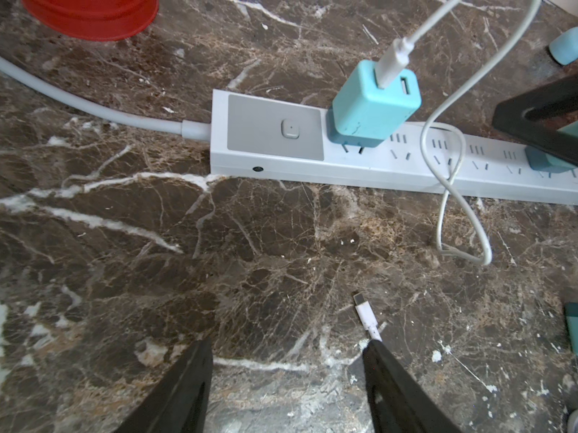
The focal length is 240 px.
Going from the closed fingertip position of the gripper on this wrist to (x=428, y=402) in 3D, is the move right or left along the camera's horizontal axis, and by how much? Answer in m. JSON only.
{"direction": "right", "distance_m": 0.038}

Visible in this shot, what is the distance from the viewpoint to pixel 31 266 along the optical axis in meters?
0.131

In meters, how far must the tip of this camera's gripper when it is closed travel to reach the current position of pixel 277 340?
0.069

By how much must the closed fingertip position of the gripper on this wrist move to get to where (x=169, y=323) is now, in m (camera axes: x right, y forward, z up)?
(-0.070, 0.048, -0.009)

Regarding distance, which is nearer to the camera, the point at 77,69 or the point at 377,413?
the point at 377,413

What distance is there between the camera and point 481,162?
0.214 m

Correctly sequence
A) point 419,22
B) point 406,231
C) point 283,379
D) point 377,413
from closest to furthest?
1. point 377,413
2. point 283,379
3. point 406,231
4. point 419,22

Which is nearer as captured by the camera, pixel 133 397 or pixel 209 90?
pixel 133 397

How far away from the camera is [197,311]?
0.490ft

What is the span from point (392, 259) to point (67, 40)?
0.283m

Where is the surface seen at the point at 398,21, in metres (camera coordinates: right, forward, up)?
(0.127, 0.284, 0.212)

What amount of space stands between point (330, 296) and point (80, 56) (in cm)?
23.7

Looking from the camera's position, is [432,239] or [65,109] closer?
[65,109]

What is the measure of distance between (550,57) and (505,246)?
0.336m

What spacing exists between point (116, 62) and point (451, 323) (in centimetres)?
32.0

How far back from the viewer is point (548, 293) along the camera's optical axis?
24.3 cm

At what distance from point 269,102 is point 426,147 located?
0.130m

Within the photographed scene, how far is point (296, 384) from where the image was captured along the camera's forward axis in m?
0.155

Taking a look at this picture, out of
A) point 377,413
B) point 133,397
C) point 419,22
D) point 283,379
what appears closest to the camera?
point 377,413

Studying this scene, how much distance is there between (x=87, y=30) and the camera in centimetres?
16.5

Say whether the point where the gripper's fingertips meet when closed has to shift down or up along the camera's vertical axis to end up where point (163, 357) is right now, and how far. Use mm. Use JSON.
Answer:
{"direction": "down", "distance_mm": 25}

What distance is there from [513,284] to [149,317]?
12.13 inches

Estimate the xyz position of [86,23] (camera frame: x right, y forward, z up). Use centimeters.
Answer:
(-13.6, 16.1, 12.2)

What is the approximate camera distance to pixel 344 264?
186 millimetres

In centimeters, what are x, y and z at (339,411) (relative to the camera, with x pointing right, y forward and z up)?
(3.3, 15.9, -12.0)

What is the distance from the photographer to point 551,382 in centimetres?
21.6

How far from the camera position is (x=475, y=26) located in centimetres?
33.1
